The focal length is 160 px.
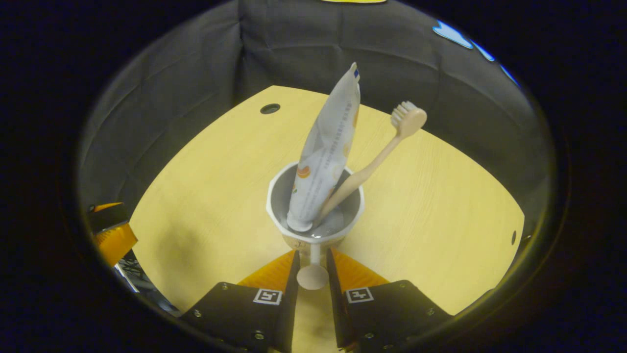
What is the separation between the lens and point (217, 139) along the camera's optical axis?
1.086 feet

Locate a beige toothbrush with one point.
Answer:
(377, 157)

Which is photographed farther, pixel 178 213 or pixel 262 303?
pixel 178 213

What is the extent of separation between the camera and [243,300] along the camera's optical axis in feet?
0.203

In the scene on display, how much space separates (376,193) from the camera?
22.6 centimetres

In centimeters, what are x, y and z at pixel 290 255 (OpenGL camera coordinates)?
(-1.6, -6.4, -13.2)

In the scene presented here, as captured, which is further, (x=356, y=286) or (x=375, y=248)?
(x=375, y=248)

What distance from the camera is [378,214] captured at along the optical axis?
21.1 cm

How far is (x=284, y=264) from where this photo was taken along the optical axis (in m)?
0.115

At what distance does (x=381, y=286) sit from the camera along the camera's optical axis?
73 millimetres

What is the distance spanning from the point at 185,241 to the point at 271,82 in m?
0.851

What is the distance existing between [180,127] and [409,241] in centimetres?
95.5

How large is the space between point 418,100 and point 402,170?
1.165 feet

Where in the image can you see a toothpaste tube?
(325,147)

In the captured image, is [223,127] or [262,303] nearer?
[262,303]

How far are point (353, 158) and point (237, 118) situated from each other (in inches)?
13.05

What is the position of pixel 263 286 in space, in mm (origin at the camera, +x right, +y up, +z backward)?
(-29, -69, -83)

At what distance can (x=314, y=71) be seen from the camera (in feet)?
1.593

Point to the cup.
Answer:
(279,196)

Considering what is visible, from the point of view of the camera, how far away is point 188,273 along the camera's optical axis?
0.180 meters
